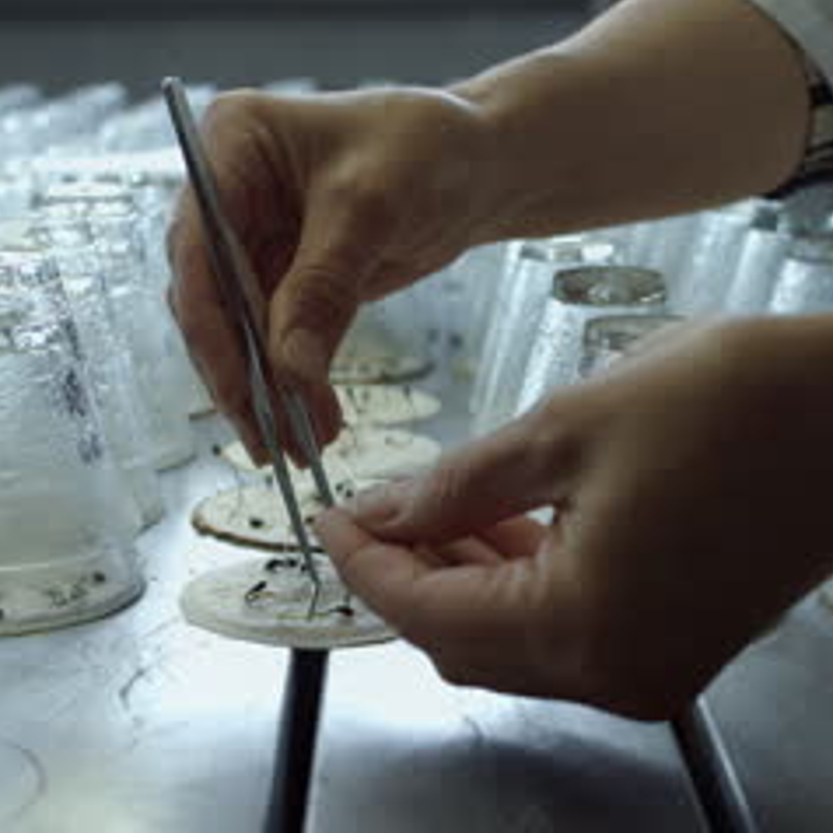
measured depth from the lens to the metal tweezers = 68.3 centimeters
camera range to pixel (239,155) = 73.0 centimeters
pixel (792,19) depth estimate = 81.9 centimeters
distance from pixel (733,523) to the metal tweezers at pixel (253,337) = 17.1 centimeters
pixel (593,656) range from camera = 56.6 centimeters
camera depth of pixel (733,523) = 55.8 centimeters
